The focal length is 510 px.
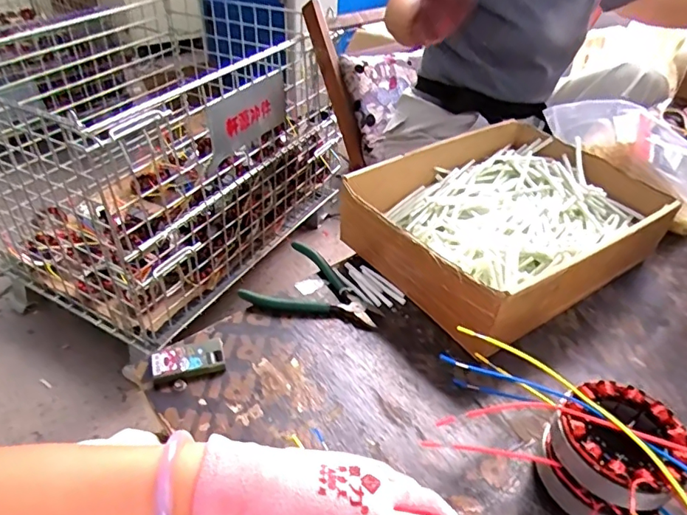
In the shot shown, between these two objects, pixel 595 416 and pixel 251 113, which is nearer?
pixel 595 416

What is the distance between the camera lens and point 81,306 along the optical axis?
113.1 cm

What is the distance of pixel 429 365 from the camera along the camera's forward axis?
19.43 inches

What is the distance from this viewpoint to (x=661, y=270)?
640 mm

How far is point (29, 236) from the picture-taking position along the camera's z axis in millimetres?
1202

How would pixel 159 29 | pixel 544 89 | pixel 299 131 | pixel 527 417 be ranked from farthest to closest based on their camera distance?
1. pixel 159 29
2. pixel 299 131
3. pixel 544 89
4. pixel 527 417

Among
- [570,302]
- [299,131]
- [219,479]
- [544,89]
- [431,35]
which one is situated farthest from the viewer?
[299,131]

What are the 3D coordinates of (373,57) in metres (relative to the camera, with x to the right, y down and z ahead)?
(0.068, -0.458, 1.168)

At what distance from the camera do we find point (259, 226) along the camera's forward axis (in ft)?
4.18

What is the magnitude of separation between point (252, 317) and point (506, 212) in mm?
328

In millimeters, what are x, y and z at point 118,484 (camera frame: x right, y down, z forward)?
(-137, 138, 300)

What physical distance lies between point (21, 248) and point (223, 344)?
3.194 ft

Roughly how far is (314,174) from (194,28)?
617 millimetres

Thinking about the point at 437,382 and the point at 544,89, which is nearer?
the point at 437,382

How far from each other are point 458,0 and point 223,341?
510 mm

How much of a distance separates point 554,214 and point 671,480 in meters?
0.33

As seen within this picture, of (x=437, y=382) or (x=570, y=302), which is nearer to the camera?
(x=437, y=382)

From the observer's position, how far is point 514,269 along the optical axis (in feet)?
1.76

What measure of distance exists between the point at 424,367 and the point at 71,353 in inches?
41.38

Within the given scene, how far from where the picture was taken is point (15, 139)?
1171 mm

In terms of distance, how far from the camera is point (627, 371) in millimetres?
511

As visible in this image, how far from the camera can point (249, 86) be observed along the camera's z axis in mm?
1056

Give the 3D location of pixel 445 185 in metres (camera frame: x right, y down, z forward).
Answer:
(0.130, -0.093, 0.660)
